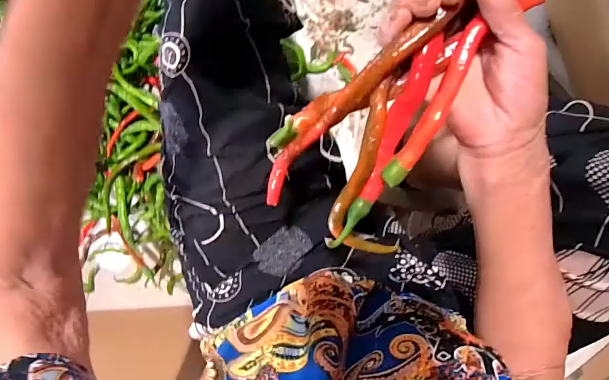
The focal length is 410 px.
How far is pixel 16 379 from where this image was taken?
14.7 centimetres

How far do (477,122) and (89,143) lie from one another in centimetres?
22.1

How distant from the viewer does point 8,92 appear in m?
0.146

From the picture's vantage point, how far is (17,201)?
165 millimetres

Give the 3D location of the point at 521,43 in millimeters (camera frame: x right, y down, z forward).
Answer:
(121, -87, 199)

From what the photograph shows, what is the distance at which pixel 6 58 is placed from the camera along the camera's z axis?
0.457ft

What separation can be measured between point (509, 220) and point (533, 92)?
0.286ft

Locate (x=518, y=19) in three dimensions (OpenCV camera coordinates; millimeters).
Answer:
(118, -100, 193)

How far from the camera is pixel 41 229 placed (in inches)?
7.07

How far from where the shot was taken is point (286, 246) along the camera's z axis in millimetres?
376

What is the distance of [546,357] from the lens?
10.56 inches

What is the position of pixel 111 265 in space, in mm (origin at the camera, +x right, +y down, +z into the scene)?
(-397, 146, 773)

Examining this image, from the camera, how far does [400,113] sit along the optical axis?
0.775ft

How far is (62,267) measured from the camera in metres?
0.206
